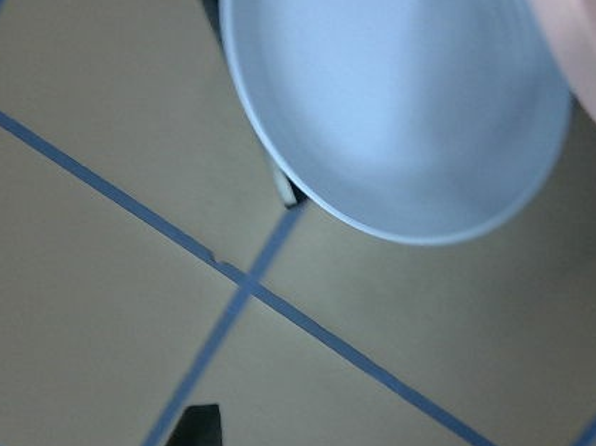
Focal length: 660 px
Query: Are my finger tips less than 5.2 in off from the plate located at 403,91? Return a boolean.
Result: false
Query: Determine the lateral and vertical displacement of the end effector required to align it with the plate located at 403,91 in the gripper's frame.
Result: 0.2 in right; 3.3 in up
